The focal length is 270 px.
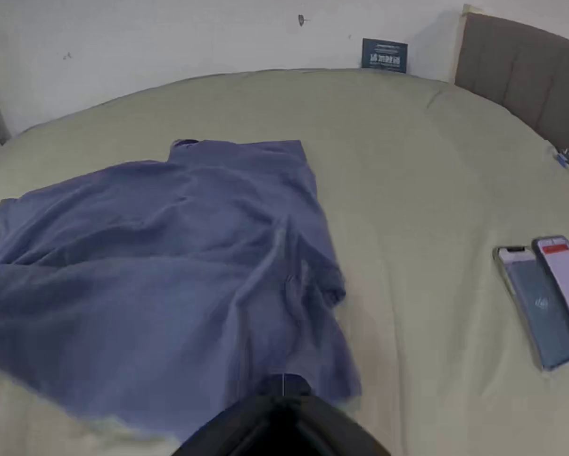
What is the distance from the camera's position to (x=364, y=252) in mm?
248

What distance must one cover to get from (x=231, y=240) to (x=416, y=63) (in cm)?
105.9

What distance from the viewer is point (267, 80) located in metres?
0.72

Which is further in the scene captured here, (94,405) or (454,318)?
(454,318)

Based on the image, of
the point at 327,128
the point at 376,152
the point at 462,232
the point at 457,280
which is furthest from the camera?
the point at 327,128

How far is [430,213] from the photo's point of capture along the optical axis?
281mm

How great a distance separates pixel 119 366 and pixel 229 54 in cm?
102.2

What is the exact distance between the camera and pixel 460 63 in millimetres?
723

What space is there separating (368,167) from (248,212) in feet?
0.60

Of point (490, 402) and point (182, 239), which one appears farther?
point (182, 239)

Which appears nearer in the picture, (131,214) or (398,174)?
(131,214)

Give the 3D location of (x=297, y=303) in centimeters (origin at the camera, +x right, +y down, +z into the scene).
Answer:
(1.0, 5.5, 18.8)

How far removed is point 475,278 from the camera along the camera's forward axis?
219mm

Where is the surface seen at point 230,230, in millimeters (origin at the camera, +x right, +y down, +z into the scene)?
(-49, 1, 243)

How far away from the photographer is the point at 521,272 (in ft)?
0.70

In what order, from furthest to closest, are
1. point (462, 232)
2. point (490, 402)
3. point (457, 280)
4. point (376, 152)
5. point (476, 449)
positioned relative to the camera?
point (376, 152) → point (462, 232) → point (457, 280) → point (490, 402) → point (476, 449)

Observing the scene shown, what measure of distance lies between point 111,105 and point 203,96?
0.44m

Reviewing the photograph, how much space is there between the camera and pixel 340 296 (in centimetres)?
21.2

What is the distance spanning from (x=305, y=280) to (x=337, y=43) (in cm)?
96.8

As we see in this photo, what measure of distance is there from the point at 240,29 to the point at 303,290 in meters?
0.98

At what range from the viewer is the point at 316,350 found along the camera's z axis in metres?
0.17

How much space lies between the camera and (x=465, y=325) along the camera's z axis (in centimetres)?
18.8

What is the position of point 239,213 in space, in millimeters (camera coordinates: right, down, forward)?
(-44, -14, 259)
